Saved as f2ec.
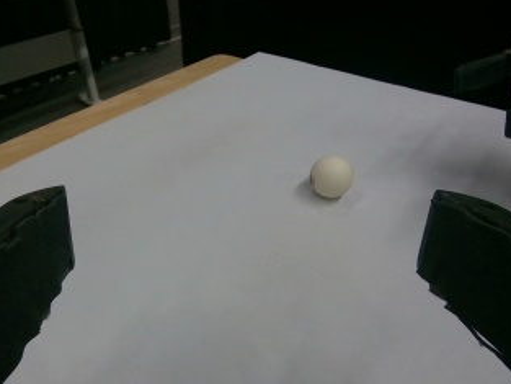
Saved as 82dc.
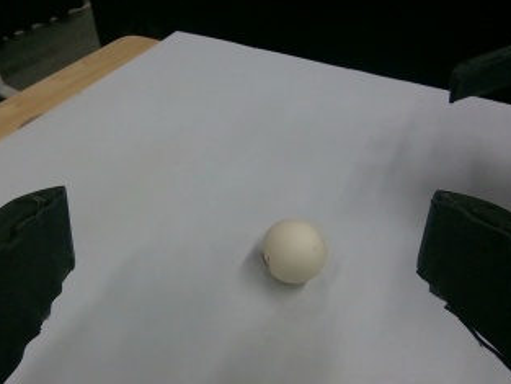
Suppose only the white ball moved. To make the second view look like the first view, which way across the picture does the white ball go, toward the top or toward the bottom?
Toward the top
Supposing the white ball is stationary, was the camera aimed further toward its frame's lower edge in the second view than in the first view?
No
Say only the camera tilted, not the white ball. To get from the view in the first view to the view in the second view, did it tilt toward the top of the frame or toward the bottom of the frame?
Toward the top of the frame
